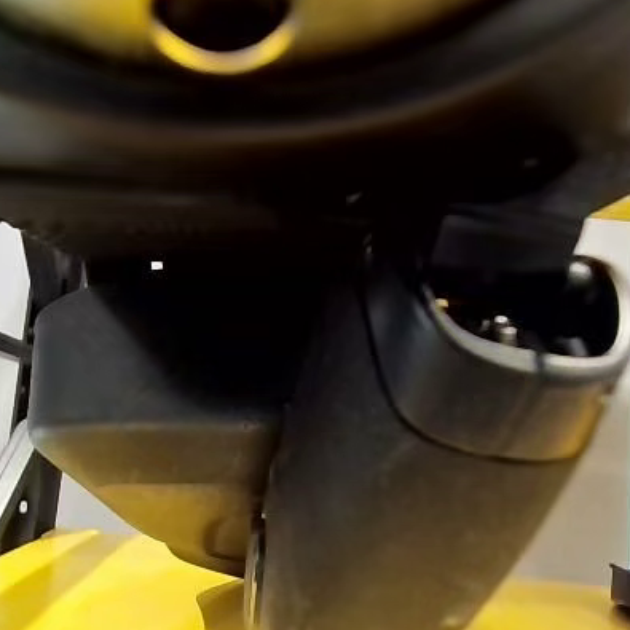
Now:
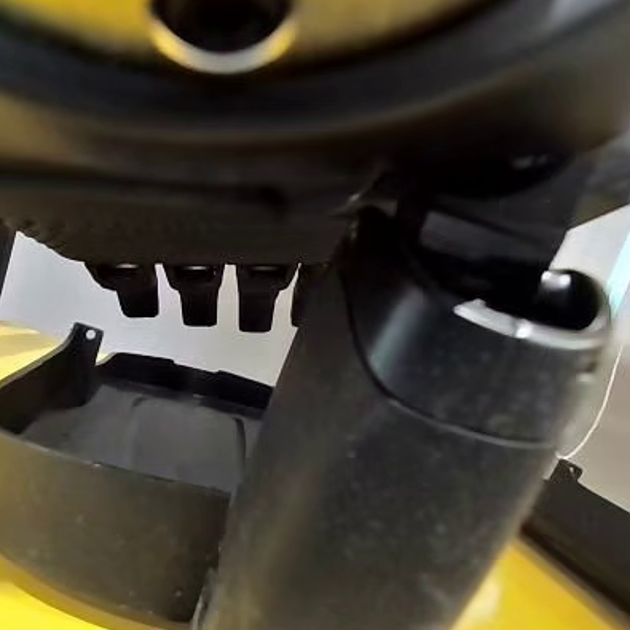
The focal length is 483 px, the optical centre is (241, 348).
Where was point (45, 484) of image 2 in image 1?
out of view
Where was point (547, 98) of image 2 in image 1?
on the gripper
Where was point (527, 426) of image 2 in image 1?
on the gripper
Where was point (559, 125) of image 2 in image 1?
on the gripper
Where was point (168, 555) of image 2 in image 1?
out of view
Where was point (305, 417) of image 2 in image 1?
on the gripper
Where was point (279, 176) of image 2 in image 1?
on the gripper
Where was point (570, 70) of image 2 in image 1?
on the gripper
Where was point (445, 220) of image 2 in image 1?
on the gripper
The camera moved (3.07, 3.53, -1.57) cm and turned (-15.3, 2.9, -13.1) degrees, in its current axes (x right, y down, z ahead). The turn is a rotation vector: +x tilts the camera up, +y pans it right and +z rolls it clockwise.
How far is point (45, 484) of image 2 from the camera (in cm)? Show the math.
Same point in image 1: out of view, so can't triangulate
Depth by eye ≈ 12.5 cm
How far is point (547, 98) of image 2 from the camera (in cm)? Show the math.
Same point in image 1: it moves with the camera, so can't triangulate
Depth by eye ≈ 4.4 cm
